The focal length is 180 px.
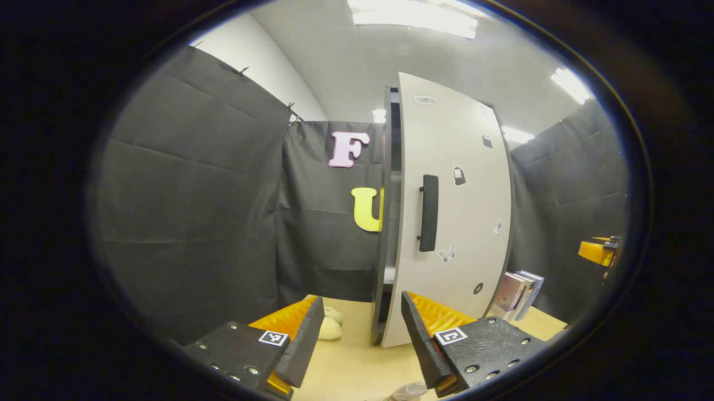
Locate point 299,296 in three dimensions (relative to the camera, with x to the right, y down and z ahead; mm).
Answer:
(-424, 788, 1099)

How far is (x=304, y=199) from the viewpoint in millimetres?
1219

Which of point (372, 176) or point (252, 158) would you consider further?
point (372, 176)

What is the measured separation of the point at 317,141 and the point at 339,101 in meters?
2.39

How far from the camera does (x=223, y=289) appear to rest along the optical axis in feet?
2.11

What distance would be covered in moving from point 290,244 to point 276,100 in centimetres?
134.8

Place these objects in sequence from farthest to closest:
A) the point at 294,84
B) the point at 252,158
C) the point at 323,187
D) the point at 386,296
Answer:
the point at 294,84, the point at 323,187, the point at 252,158, the point at 386,296

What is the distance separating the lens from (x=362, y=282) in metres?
1.12

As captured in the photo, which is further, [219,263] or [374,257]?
[374,257]

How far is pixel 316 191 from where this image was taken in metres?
1.25

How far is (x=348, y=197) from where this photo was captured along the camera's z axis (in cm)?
127.9

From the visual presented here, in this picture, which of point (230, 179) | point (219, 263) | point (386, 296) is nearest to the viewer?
point (386, 296)

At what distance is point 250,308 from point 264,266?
13.68 inches

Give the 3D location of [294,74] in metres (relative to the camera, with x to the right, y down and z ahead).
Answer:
(-1.071, -2.488, 2.156)

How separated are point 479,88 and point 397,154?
2382 mm

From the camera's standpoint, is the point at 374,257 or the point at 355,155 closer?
the point at 374,257

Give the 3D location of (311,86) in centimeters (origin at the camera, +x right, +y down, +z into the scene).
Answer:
(-86.8, -254.5, 265.5)

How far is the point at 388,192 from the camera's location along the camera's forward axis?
46.1 centimetres

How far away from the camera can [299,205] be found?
120.2 cm

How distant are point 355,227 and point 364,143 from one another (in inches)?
32.08

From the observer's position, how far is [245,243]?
880mm

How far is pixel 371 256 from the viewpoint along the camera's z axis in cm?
116.1

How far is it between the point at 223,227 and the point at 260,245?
0.982ft
